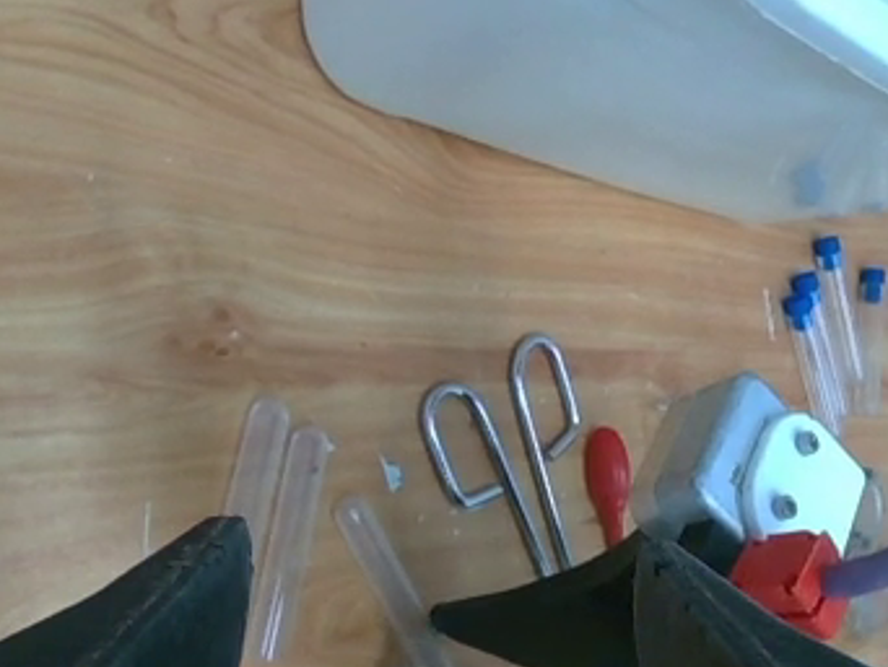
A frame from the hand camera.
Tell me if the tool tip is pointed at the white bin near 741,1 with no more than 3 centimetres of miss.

No

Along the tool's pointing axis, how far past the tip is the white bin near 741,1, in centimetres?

Roughly 13.7 centimetres.

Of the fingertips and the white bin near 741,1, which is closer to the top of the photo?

The white bin near 741,1.

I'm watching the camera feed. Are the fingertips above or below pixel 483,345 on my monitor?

Below.

